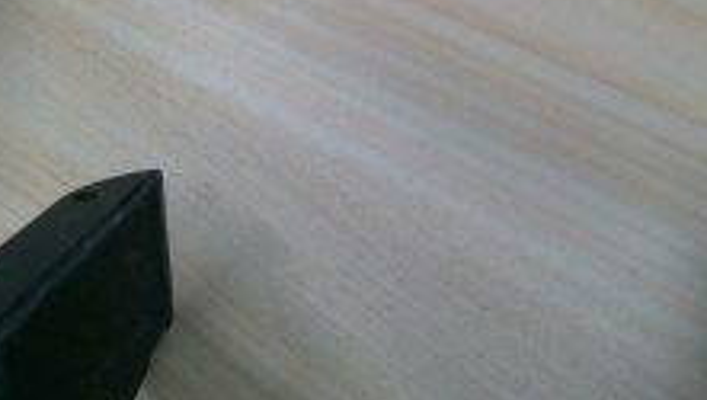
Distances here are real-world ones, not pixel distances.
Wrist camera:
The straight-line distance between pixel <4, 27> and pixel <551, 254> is four inches.
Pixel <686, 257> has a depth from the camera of four inches.
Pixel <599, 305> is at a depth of four inches.
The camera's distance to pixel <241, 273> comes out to four inches.
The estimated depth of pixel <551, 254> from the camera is four inches.
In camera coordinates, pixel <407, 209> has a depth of four inches.
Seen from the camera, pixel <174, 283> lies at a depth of four inches.
